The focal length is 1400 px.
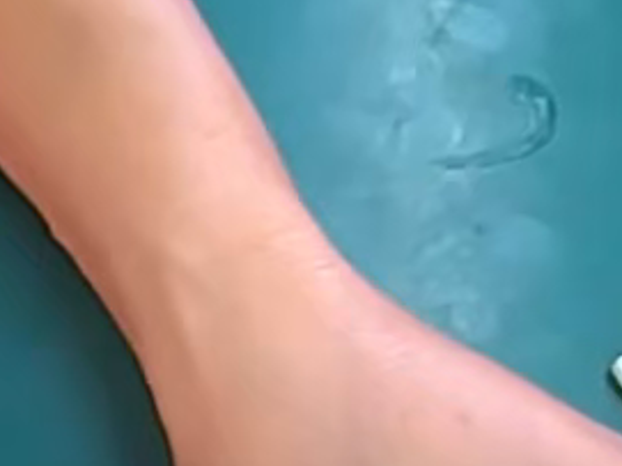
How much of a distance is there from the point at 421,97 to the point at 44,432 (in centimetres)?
11.2

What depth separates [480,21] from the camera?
32.6 centimetres

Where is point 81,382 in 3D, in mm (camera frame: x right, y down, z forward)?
(-47, 31, 291)

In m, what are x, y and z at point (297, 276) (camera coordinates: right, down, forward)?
(-0.002, 0.007, 0.227)

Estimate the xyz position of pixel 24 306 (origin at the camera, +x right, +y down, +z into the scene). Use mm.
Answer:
(-60, 15, 297)

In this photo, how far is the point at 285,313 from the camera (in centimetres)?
22.3

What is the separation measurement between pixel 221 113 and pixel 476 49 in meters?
0.10

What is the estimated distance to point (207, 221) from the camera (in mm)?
230

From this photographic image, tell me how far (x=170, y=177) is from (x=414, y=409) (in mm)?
56

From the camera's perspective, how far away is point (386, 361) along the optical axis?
220mm

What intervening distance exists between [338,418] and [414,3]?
140 millimetres

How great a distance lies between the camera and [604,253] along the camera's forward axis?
1.014ft

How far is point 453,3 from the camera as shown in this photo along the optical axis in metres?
0.33

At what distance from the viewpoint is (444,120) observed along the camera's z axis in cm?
31.9

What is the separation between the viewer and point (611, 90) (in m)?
0.32

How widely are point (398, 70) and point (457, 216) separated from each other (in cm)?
3.8

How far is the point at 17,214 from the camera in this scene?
294 millimetres
